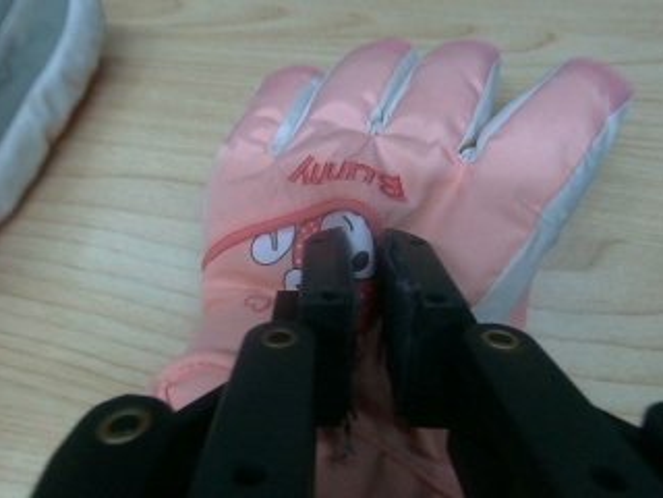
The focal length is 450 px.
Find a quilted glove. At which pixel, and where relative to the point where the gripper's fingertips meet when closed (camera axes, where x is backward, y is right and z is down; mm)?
[419,177], offset (-3, 17, -25)

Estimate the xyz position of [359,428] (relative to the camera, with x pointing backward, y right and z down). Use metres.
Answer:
(-0.090, 0.006, 0.036)

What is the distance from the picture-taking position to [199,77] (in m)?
0.19

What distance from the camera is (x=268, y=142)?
13.2 centimetres

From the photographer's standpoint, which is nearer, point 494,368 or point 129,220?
point 494,368

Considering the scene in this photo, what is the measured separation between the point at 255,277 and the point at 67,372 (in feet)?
0.24

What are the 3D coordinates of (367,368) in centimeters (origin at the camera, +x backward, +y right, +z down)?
(-9.5, 0.8, 2.5)

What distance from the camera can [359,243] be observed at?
0.11 m

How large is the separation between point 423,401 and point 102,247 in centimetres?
12.2

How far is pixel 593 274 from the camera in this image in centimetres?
14.5

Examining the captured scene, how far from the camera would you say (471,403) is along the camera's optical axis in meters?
0.07

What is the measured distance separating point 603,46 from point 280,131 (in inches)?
5.85

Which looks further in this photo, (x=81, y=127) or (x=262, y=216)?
(x=81, y=127)

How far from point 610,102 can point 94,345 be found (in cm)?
16.2

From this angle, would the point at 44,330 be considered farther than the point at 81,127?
No

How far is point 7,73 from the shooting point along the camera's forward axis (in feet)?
0.52

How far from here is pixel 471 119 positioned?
0.411 ft

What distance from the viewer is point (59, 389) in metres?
0.13
